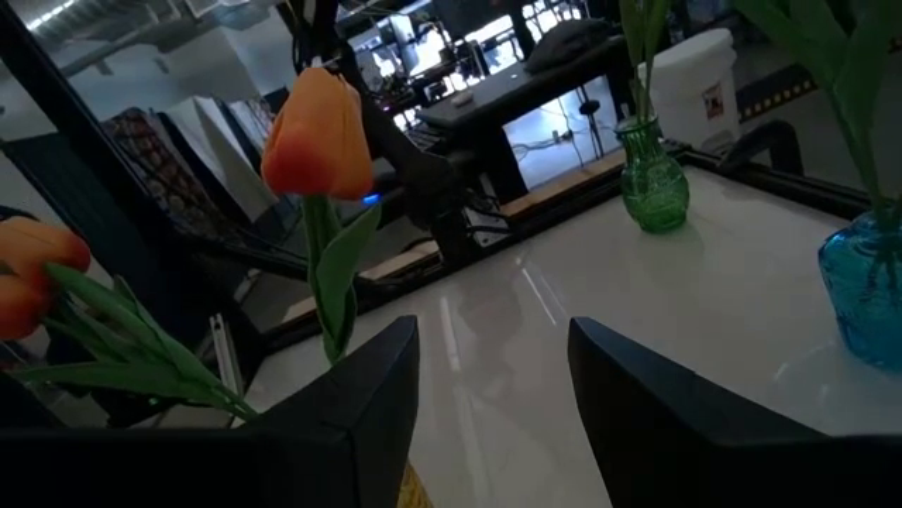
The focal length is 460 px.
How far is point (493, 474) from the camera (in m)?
0.358
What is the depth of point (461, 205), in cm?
67.6
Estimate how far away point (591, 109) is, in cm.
139.9
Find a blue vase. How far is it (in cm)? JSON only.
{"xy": [860, 254], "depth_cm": 28.0}
